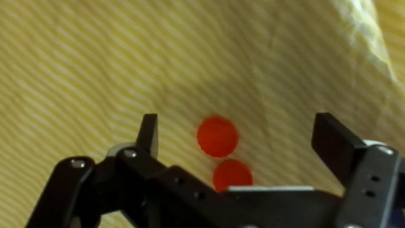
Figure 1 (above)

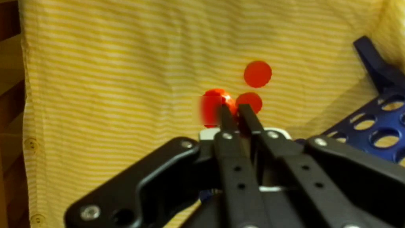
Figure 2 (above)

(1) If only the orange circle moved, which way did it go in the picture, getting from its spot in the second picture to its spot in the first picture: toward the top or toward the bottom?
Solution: toward the bottom
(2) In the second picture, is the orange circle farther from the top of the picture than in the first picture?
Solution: no
